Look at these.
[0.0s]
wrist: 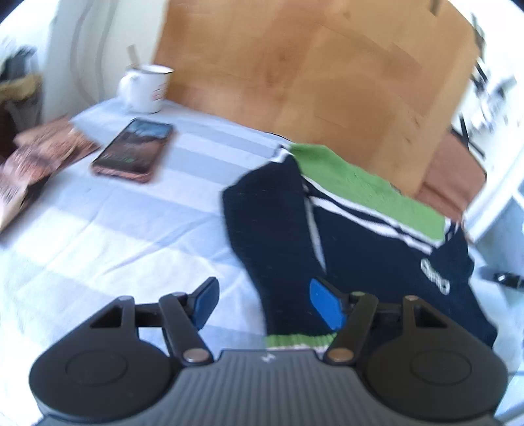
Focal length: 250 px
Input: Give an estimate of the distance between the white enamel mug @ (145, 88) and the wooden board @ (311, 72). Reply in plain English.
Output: The direct distance between the white enamel mug @ (145, 88) and the wooden board @ (311, 72) works out to 345 mm.
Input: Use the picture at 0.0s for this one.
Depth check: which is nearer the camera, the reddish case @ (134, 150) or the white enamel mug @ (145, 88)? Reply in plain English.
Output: Of the white enamel mug @ (145, 88) and the reddish case @ (134, 150), the one nearer the lens is the reddish case.
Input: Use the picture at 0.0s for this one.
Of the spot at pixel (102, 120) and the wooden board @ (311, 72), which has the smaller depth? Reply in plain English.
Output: In the depth comparison of the spot at pixel (102, 120) and the wooden board @ (311, 72), the closer one is the spot at pixel (102, 120).
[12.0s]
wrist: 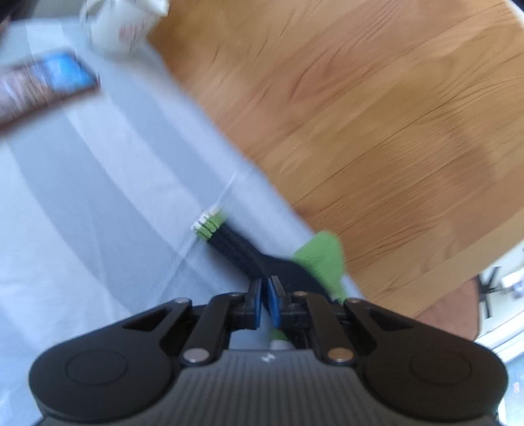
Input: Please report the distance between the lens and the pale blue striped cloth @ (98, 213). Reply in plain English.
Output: The pale blue striped cloth @ (98, 213) sits 129 mm from the camera.
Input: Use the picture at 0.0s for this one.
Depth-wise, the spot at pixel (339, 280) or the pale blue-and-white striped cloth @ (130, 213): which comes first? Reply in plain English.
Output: The nearer to the camera, of the spot at pixel (339, 280) and the pale blue-and-white striped cloth @ (130, 213), is the pale blue-and-white striped cloth @ (130, 213).
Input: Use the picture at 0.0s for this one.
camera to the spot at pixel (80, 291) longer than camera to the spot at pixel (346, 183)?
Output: no
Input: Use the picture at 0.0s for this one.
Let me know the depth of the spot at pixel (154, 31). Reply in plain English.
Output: The z-distance from the camera to the spot at pixel (154, 31) is 383 mm.
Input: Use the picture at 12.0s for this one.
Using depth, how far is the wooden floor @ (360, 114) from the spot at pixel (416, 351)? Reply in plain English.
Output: The distance separating the wooden floor @ (360, 114) and the spot at pixel (416, 351) is roughly 318 mm.
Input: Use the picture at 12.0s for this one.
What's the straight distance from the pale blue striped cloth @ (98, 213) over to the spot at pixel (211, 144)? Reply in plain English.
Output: A string stretched from the pale blue striped cloth @ (98, 213) to the spot at pixel (211, 144) would measure 179 mm.
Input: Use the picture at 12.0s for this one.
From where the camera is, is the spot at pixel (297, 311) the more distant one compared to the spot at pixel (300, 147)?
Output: no
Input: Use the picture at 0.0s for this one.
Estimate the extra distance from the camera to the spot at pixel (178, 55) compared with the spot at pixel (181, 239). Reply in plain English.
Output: The spot at pixel (178, 55) is farther from the camera than the spot at pixel (181, 239) by 201 mm.
